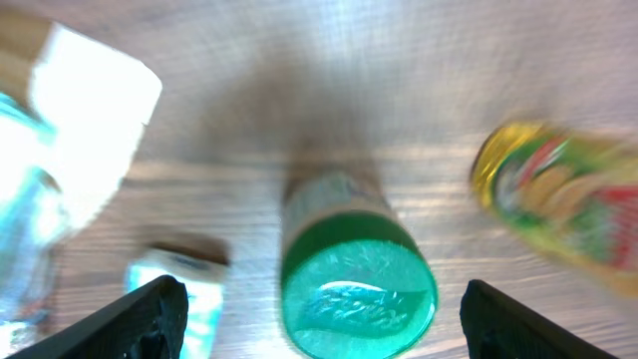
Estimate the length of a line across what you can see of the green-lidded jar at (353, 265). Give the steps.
Actual span ≈ 5.8 cm
Endpoints: (282, 265), (427, 265)
Apparent span = 427 − 282 = 145 px
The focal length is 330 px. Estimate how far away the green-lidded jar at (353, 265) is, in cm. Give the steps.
Distance from the camera = focal length × actual span ÷ apparent span = 330 × 5.8 ÷ 145 = 13.2 cm
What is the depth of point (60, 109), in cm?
16.5
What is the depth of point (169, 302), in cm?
9.0
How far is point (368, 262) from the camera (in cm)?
12.5
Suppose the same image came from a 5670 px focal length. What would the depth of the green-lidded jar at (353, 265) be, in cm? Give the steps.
Distance from the camera = focal length × actual span ÷ apparent span = 5670 × 5.8 ÷ 145 = 226.8 cm
